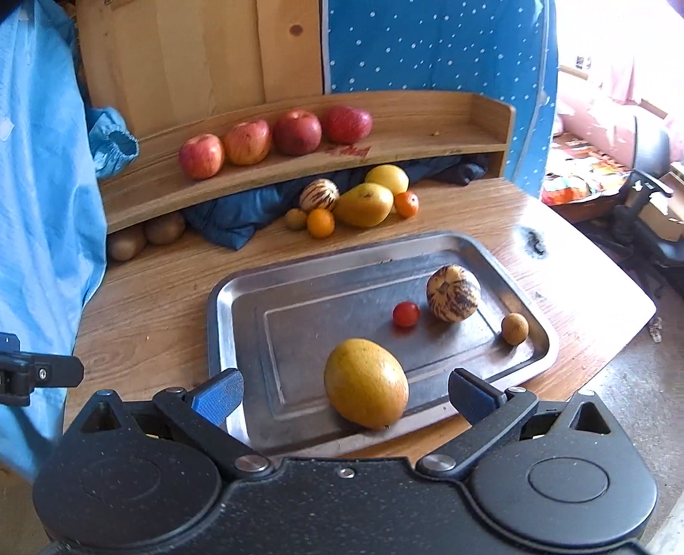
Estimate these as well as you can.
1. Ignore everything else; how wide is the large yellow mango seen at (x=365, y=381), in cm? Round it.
around 6 cm
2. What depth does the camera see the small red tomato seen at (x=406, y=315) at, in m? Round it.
around 0.28 m
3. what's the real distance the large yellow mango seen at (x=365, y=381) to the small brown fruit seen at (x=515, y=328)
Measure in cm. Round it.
around 15 cm
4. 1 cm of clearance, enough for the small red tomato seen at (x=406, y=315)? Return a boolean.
false
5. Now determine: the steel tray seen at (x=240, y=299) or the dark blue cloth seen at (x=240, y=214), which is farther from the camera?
the dark blue cloth
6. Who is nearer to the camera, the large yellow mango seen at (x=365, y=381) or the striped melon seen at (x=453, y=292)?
the large yellow mango
